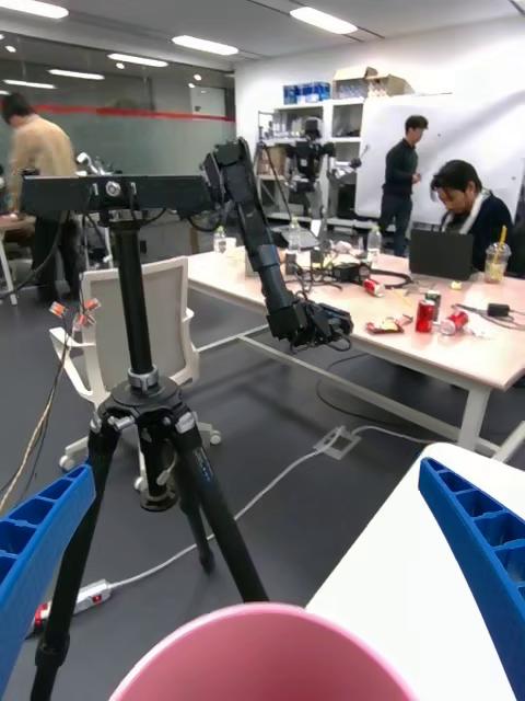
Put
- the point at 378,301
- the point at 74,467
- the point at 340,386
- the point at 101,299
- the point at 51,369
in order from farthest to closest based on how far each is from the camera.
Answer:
the point at 51,369, the point at 340,386, the point at 74,467, the point at 378,301, the point at 101,299

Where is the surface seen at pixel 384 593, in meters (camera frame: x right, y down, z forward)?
(0.143, 0.277, 0.491)

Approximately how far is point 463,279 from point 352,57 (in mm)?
5929

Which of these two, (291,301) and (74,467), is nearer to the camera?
(291,301)

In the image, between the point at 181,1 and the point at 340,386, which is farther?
the point at 181,1

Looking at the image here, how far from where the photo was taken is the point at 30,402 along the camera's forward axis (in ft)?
8.187

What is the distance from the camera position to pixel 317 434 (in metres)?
2.114

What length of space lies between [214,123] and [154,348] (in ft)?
21.667

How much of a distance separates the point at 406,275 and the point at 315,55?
6.243 m

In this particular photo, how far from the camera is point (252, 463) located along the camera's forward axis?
6.335 feet

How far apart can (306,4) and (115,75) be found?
3.072 metres

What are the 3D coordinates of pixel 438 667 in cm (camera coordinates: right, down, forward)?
(17.6, 31.1, 42.0)

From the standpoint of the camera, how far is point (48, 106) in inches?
240.59

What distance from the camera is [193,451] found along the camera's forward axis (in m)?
0.644

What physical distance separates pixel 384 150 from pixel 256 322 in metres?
3.672

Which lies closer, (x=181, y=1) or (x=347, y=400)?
(x=347, y=400)

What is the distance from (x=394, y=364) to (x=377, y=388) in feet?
1.158

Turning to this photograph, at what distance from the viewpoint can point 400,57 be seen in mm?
5854

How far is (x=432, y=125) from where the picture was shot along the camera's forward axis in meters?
5.128

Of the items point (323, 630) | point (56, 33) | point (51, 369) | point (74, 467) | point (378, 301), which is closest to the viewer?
point (323, 630)

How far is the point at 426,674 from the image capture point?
1.361 feet

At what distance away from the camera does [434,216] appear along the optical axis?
545.0 centimetres

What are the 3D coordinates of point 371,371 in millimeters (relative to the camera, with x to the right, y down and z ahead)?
(705, 122, 2724)
